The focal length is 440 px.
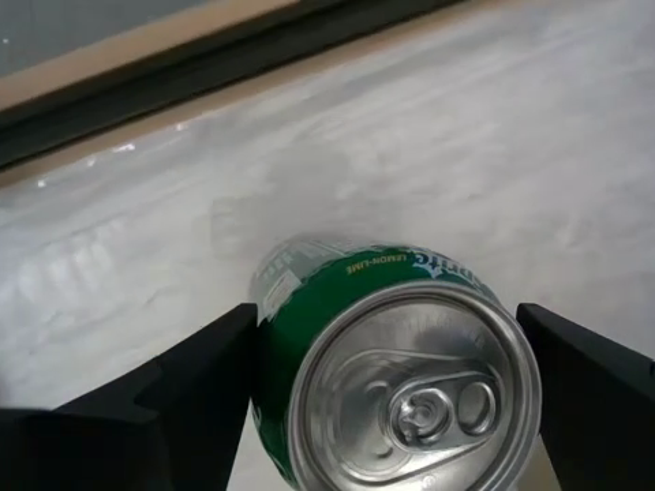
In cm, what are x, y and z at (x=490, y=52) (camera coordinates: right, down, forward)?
(8.1, -9.5, 21.8)

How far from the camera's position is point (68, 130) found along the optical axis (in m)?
0.20

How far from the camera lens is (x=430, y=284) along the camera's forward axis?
0.08 m

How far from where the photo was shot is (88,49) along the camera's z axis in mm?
180

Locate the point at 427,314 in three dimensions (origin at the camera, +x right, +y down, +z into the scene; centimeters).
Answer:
(1.9, 1.3, 8.5)

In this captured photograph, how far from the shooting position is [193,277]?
220 mm

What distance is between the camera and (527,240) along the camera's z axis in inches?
9.24

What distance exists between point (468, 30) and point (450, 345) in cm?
18.5

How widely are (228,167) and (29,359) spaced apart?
0.14 meters

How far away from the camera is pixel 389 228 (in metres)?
0.23

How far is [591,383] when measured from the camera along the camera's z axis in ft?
0.22

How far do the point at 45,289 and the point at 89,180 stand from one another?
60mm

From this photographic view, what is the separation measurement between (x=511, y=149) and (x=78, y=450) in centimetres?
22.9

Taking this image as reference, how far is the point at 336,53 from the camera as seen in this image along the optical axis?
212 millimetres

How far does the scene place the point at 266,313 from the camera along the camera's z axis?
10.4 centimetres

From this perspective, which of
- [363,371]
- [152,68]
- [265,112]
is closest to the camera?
[363,371]

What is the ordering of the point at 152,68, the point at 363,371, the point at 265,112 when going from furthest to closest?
the point at 265,112
the point at 152,68
the point at 363,371

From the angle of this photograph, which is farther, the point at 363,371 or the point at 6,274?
the point at 6,274

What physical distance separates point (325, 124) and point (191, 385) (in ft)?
0.56

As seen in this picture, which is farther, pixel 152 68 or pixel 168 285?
pixel 168 285

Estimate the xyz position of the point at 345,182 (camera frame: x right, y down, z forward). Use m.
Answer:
(0.009, -0.032, 0.222)

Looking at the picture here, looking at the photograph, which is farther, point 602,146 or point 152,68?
point 602,146

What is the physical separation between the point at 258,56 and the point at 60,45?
3.79 inches
